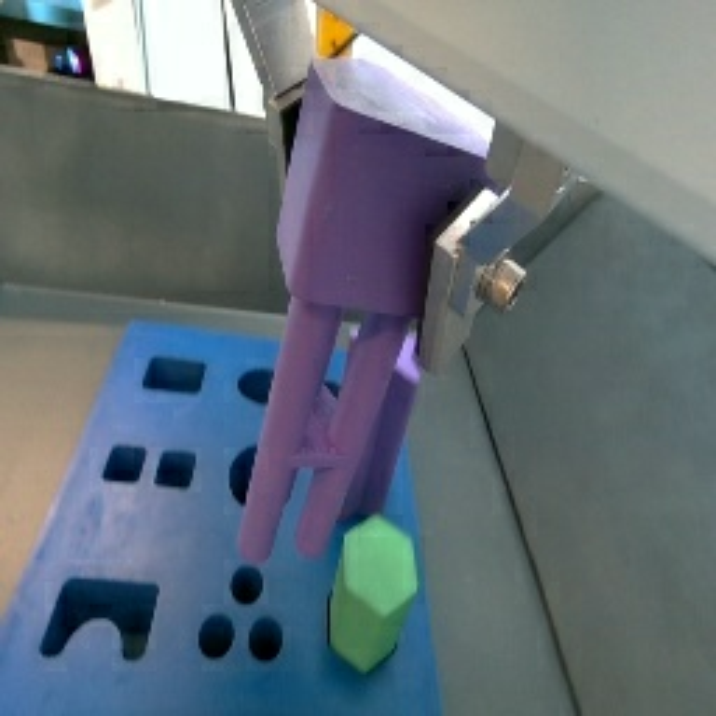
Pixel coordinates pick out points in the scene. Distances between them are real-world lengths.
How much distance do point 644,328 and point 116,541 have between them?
41.4cm

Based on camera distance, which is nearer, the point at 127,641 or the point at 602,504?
the point at 127,641

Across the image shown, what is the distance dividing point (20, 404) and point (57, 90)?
210mm

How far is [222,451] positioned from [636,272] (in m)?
0.377

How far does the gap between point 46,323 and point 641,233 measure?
0.569 metres

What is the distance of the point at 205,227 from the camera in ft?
1.445

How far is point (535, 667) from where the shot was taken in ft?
1.000

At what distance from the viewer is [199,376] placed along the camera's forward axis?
357 mm

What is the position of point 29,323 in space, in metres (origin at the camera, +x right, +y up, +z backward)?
(-0.304, 0.025, -0.410)

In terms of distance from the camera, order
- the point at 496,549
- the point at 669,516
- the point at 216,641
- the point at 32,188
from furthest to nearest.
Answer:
the point at 32,188
the point at 496,549
the point at 669,516
the point at 216,641

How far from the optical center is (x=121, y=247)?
0.438m

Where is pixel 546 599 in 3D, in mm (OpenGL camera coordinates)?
(150, -139, -330)

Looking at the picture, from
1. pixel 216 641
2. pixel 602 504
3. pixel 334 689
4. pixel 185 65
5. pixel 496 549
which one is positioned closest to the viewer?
pixel 334 689

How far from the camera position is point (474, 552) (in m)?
0.351

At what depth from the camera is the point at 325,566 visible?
26.8 cm

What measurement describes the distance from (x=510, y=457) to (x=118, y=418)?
327mm

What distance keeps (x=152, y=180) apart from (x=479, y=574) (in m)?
0.397

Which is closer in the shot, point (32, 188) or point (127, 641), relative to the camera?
point (127, 641)

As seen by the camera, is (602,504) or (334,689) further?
(602,504)

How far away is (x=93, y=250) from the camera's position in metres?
0.436

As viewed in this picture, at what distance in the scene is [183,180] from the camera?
1.387ft

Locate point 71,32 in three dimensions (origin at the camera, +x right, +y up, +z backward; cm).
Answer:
(-109.1, 95.7, -169.3)

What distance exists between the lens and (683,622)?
0.887ft
